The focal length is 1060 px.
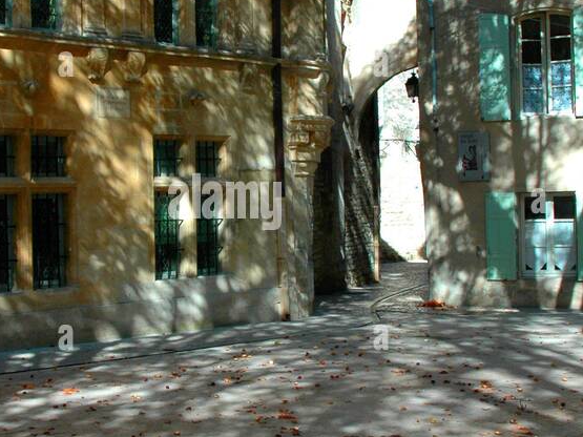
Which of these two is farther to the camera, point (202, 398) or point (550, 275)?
point (550, 275)

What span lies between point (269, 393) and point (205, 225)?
23.5ft

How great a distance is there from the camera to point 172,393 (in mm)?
11542

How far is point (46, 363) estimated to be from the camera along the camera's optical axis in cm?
1366

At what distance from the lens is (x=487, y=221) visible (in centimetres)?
2274

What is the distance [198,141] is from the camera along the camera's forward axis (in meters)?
18.2

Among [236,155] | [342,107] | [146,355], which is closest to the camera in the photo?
[146,355]

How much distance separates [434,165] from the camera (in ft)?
77.3

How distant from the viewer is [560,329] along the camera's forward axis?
1774cm

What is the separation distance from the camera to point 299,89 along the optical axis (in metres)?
19.6

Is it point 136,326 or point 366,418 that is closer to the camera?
point 366,418

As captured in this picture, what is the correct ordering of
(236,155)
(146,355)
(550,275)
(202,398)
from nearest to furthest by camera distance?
(202,398) < (146,355) < (236,155) < (550,275)

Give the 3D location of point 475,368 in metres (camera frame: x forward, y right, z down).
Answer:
(13.18, 2.27, 1.86)

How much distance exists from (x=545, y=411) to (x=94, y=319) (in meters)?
8.02

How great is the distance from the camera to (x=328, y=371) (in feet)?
42.6

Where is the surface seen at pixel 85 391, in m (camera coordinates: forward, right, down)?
(11.64, -2.30, 1.93)

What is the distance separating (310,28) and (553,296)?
7.58 m

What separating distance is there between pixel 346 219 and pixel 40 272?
42.3 ft

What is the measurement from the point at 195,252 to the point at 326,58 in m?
4.66

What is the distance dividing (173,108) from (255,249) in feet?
10.0

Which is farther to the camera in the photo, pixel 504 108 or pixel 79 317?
pixel 504 108

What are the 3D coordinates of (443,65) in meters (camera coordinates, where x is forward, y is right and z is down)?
(23.58, 3.33, -3.35)

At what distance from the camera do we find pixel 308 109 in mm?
19520
